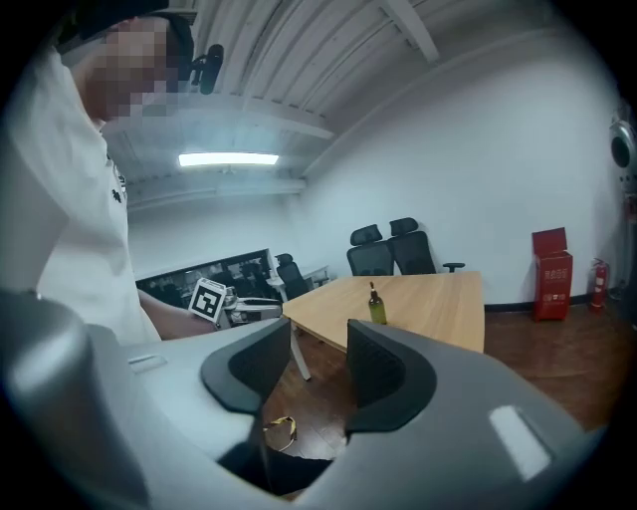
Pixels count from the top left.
[request] Say the depth of point (186, 283). Answer in feet. Tell me briefly.
[reply] Maybe 5.2 ft.
[request] How much deeper does point (305, 220) sit in the image than point (231, 167)? Answer in feet. Tell me briefly.
[reply] 2.4 ft more distance.
[request] Is the camera more than 2 ft away from point (409, 190)?
[reply] Yes
